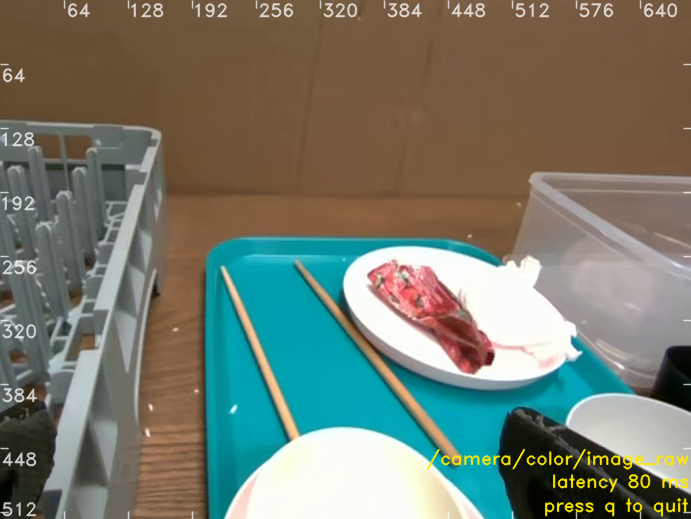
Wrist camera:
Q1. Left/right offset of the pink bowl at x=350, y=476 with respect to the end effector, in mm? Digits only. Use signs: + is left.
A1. -35

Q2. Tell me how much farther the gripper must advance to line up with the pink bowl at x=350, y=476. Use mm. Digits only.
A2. 87

